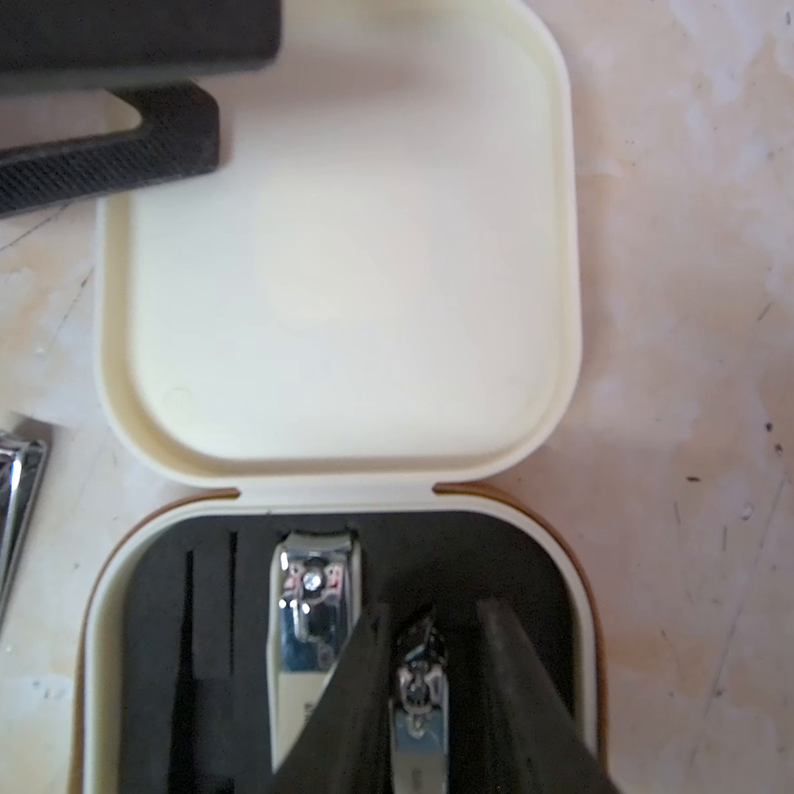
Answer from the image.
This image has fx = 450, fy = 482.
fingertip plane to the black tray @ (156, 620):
1 centimetre
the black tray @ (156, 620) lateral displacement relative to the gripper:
left 6 centimetres
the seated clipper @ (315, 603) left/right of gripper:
left
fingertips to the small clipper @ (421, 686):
1 centimetre
